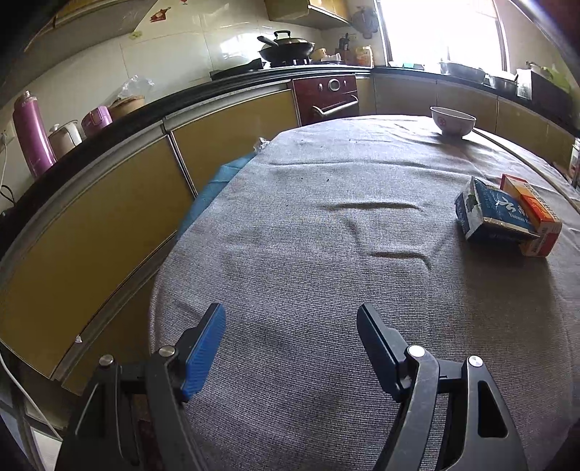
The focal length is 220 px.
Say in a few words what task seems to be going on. Possibly picking up or moving small boxes
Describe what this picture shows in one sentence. A gripper with blue-tipped fingers is over a table covered in grey cloth, with two small boxes and a bowl on it, in a kitchen with yellowish cabinets and a dark countertop.
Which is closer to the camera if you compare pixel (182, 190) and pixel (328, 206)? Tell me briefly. Comparing how far pixel (182, 190) and pixel (328, 206) are from the camera, the nearer is pixel (328, 206).
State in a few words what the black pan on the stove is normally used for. Cooking food
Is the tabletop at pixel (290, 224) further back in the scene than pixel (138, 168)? No.
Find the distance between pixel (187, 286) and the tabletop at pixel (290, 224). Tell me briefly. The actual distance between pixel (187, 286) and the tabletop at pixel (290, 224) is close to 0.113 m.
